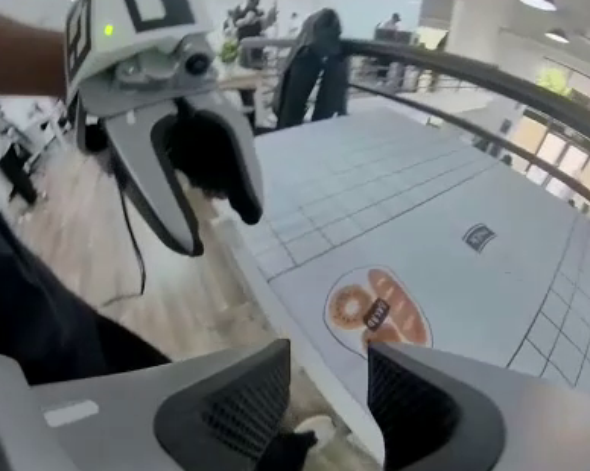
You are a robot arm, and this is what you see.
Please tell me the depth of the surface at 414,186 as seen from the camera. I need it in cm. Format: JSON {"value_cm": 46.7}
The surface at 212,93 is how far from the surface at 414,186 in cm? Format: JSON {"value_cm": 45.5}
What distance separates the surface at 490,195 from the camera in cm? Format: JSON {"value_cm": 42.9}
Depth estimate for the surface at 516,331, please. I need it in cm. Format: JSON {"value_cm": 22.7}
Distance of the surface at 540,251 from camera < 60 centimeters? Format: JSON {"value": true}
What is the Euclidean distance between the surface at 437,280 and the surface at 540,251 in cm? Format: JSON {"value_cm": 27.3}
